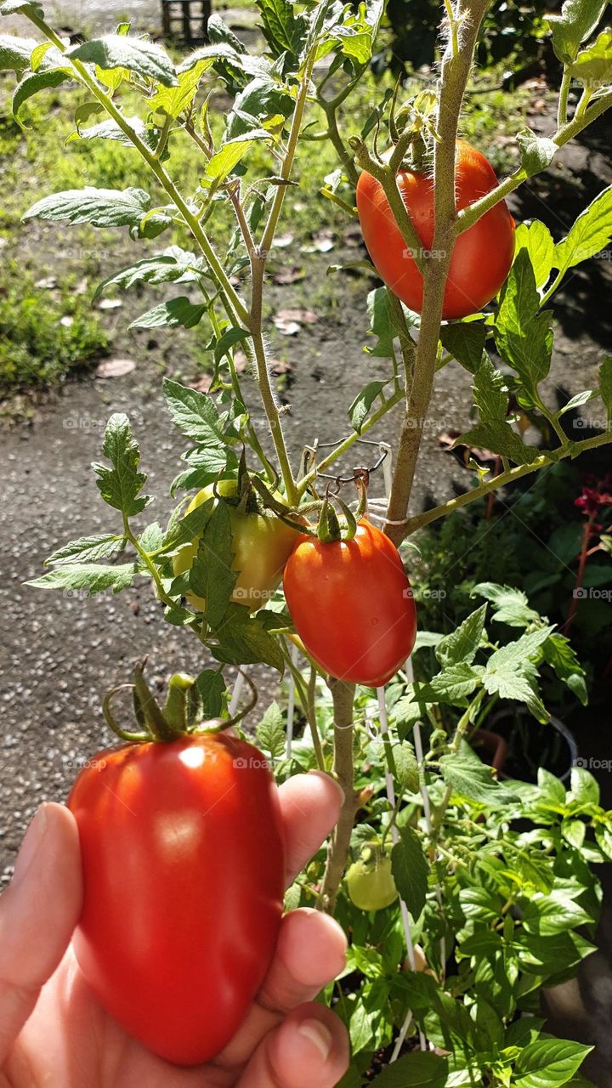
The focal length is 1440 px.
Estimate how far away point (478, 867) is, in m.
0.701
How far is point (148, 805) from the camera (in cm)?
45.6
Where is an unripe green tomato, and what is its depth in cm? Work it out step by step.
Position in the image: (247, 550)
Edges: (217, 484), (267, 601)
Size in pixels = sqrt((267 - 217)^2 + (601 - 484)^2) = 127 px
Actual size: about 4.5 cm
Depth = focal length * actual size / size in pixels = 1440 * 4.5 / 127 = 51.0 cm
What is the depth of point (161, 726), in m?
0.471
